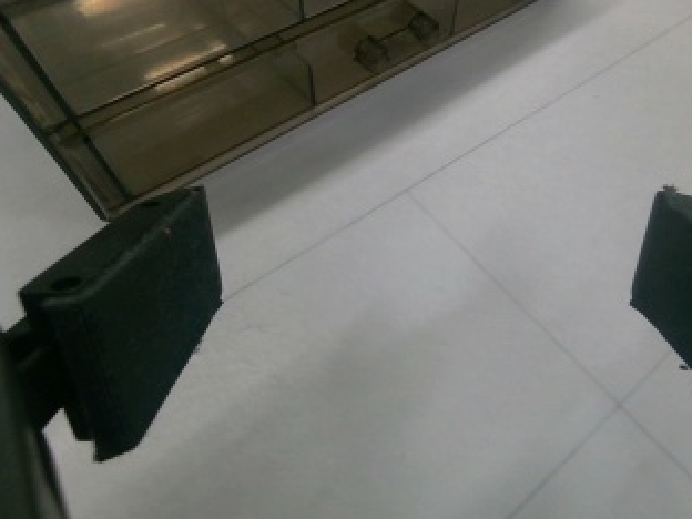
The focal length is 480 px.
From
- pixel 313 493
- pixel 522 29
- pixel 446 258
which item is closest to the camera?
pixel 313 493

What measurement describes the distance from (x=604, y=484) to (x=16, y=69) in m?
0.17

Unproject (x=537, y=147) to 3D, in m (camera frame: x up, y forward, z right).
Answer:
(0.041, 0.171, 0.071)

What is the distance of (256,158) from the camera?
0.557 feet

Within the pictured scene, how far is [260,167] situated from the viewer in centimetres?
16.8

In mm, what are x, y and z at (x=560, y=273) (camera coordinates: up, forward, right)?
(-4, 144, 67)

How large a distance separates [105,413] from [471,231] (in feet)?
0.38

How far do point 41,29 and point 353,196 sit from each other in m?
0.09

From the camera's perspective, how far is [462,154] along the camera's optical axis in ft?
0.56

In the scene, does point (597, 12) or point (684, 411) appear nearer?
point (684, 411)

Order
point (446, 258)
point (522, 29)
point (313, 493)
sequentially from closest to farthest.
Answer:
point (313, 493) → point (446, 258) → point (522, 29)

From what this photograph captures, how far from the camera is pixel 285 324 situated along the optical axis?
5.45 inches

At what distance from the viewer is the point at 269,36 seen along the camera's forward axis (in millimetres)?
145

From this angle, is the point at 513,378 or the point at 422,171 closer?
the point at 513,378

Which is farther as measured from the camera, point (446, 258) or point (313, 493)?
point (446, 258)

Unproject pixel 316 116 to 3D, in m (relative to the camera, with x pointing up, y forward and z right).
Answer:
(0.053, 0.180, -0.010)

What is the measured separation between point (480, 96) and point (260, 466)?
0.494 ft

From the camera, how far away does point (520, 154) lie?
0.17 m

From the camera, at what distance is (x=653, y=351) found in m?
0.13

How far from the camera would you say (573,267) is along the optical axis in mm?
145

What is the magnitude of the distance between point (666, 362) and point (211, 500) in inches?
4.97

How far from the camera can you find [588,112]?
178 mm

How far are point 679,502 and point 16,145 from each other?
22.7cm
